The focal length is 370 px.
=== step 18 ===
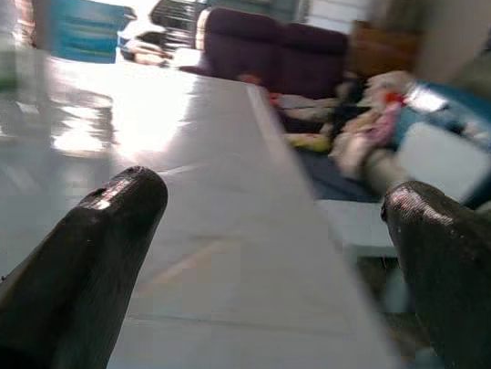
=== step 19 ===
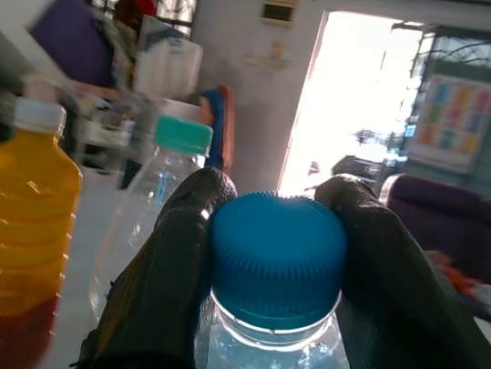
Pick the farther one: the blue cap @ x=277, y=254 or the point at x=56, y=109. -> The point at x=56, y=109.
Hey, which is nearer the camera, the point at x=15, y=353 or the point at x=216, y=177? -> The point at x=216, y=177.
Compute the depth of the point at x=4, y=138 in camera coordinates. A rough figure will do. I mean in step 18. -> Approximately 32 cm.
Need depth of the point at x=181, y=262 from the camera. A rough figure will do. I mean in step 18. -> Approximately 22 cm.
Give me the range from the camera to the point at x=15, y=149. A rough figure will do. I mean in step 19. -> Approximately 22 cm.
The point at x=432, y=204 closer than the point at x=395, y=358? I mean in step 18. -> Yep.
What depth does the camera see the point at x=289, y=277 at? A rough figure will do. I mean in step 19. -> Approximately 7 cm.
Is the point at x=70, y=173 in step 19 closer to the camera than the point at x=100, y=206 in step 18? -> Nope.
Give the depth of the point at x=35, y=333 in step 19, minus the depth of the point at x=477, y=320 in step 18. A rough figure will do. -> 19 cm.
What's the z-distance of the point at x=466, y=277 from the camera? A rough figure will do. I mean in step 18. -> Approximately 7 cm.
